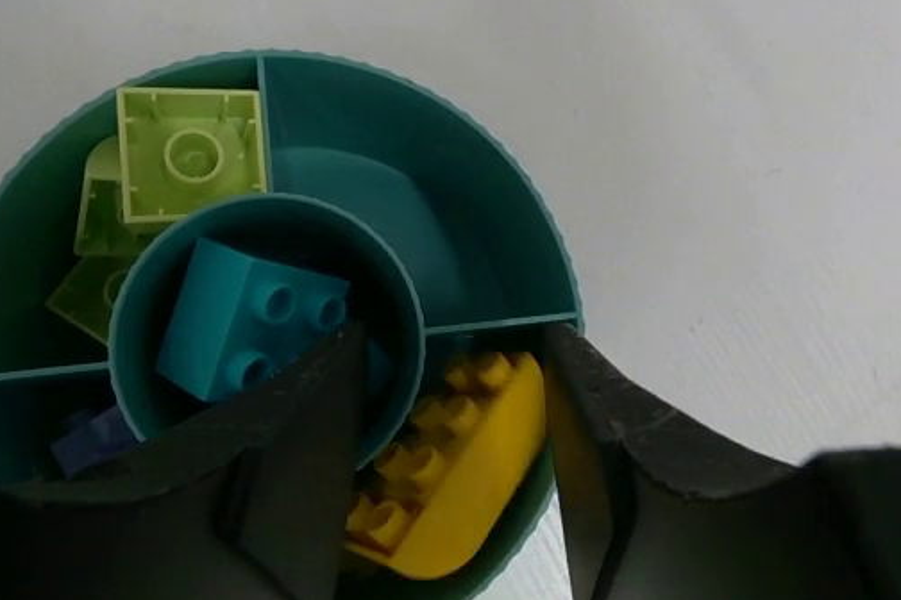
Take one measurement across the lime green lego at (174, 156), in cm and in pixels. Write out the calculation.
True span ~ 3.3 cm
Edges: (121, 159), (266, 152)
Apparent span = sqrt((266 - 121)**2 + (159 - 152)**2) = 145 px
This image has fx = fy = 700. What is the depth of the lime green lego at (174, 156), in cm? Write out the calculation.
Depth = focal length * true span / apparent span = 700 * 3.3 / 145 = 15.9 cm
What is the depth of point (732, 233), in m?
0.296
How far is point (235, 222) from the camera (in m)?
0.153
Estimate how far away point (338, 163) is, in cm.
24.2
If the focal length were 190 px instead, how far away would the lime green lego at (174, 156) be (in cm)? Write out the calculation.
Depth = focal length * true span / apparent span = 190 * 3.3 / 145 = 4.3 cm
